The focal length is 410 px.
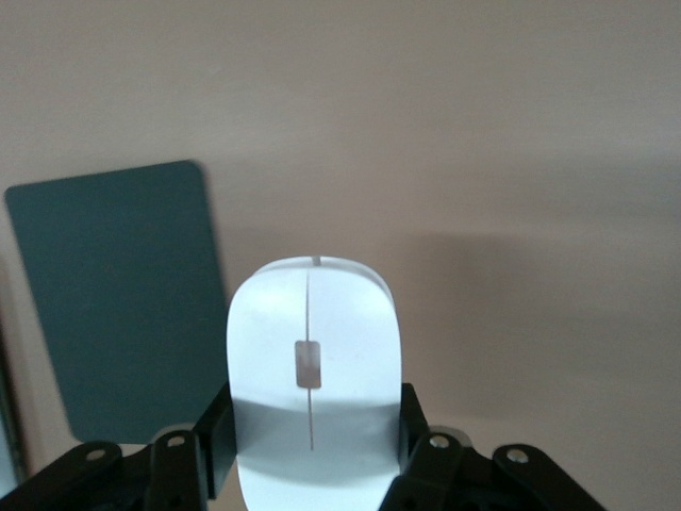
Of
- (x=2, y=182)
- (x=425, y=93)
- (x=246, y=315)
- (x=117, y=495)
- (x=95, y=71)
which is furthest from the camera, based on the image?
(x=2, y=182)

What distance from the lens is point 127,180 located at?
271 mm

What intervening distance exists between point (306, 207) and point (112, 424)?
236 millimetres

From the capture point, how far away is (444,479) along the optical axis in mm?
93

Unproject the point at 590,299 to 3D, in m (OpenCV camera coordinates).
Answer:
(0.139, 0.022, 0.231)

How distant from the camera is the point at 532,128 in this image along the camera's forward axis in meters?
0.22

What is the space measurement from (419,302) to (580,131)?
0.13 m

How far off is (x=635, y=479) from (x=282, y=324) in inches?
9.92

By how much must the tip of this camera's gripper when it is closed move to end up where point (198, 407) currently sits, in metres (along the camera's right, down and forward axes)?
(-0.095, 0.045, 0.134)

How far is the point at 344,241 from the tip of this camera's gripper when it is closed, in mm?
115

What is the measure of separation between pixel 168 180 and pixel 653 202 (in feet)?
0.92

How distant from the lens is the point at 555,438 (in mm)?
252

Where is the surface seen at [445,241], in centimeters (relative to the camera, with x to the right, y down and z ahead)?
(5.9, -1.1, 24.0)

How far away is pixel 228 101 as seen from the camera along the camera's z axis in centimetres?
24.7

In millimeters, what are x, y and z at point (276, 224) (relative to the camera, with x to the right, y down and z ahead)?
(-42, -22, 257)

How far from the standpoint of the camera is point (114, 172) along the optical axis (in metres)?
0.27

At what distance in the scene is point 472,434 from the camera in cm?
26.3

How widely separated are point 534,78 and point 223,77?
6.86 inches

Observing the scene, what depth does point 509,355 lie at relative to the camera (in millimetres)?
247

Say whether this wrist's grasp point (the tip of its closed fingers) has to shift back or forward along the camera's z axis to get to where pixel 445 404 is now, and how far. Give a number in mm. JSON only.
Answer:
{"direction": "forward", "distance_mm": 97}

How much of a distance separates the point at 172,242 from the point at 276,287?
165 mm

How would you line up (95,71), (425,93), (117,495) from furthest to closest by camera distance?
(95,71)
(425,93)
(117,495)

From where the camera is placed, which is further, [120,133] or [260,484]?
[120,133]

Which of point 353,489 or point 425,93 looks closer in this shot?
point 353,489

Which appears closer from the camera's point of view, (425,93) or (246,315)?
(246,315)

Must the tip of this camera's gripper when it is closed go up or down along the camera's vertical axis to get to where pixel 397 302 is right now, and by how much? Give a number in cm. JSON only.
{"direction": "up", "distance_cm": 3.6}

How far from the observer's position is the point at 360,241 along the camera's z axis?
0.818 feet
